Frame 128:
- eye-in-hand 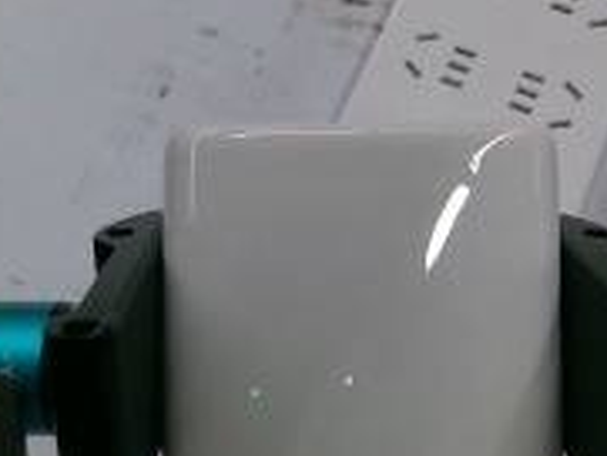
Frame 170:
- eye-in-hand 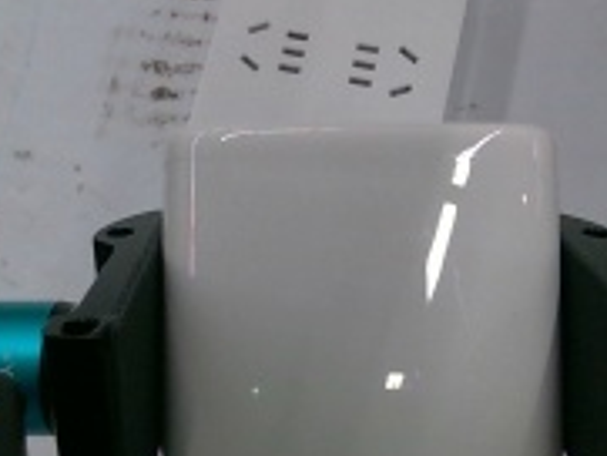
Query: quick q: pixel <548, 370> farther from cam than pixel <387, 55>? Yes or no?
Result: no
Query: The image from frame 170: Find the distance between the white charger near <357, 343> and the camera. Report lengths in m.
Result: 0.073 metres, roughly.
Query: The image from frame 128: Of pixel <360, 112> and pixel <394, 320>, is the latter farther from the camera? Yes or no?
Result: no
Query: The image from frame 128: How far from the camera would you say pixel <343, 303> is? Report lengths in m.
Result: I'd say 0.074 metres.
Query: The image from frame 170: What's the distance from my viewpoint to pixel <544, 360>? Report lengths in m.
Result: 0.075 metres, roughly.
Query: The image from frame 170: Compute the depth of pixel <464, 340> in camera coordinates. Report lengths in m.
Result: About 0.074 metres from the camera.
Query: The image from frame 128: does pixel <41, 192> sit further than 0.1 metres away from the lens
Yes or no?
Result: yes
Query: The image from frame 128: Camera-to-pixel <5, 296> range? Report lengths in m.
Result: 0.274 metres or so.
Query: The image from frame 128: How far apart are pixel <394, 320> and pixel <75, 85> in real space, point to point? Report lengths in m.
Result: roughly 0.256 metres
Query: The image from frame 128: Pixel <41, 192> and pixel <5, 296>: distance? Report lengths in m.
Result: I get 0.043 metres.
